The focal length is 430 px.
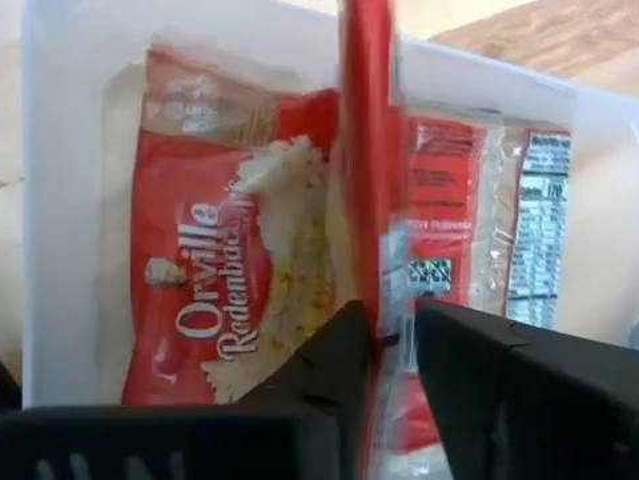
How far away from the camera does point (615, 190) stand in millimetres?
289

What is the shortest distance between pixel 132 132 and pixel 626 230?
32.5 centimetres

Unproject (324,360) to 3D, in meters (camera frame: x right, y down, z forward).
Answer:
(0.001, 0.020, 0.071)

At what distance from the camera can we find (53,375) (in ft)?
0.57

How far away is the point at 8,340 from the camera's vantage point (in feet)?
0.56

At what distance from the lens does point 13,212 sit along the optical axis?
163mm

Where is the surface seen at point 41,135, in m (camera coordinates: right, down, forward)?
(-0.100, -0.038, 0.162)

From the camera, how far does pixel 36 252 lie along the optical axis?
0.17 m

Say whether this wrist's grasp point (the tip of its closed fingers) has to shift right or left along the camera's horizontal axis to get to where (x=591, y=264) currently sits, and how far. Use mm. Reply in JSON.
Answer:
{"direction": "right", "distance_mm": 176}

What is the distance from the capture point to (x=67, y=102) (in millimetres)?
161

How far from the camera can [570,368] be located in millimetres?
53

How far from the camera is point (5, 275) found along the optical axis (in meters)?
0.17

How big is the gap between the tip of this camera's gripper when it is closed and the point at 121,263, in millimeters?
120

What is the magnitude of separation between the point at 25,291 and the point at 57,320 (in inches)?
0.62

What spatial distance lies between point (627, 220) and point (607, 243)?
2.5 cm

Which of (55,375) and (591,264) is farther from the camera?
(591,264)

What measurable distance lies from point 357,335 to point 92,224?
0.439 ft

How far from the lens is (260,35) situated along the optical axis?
189 mm

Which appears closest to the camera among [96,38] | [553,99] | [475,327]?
[475,327]

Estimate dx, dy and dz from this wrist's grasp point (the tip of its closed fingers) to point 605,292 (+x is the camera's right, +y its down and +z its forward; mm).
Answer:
(193, 18, 194)

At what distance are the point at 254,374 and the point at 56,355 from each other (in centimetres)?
7.9

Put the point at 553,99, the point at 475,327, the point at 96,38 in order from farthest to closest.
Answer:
1. the point at 553,99
2. the point at 96,38
3. the point at 475,327

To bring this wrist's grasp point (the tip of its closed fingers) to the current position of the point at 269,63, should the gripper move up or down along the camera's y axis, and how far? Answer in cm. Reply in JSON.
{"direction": "up", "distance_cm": 9.9}

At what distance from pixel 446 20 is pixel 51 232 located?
0.20 meters

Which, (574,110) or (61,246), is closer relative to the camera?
(61,246)

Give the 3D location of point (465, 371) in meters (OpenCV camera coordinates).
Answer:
(0.021, 0.019, 0.062)

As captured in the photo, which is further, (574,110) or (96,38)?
(574,110)
